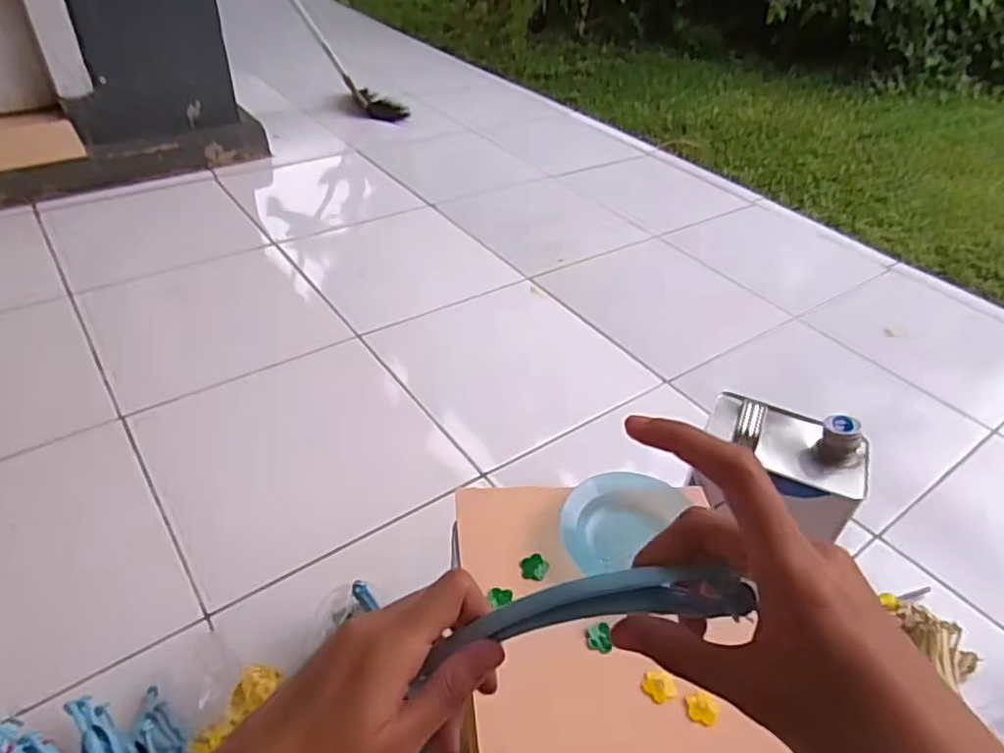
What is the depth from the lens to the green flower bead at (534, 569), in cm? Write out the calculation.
Edges: (519, 567), (550, 567)
Physical size across the line of sight ~ 2.6 cm
Size in pixels = 550 - 519 = 31 px
Focal length ~ 640 px
Depth = focal length * physical size / size in pixels = 640 * 2.6 / 31 = 53.7 cm
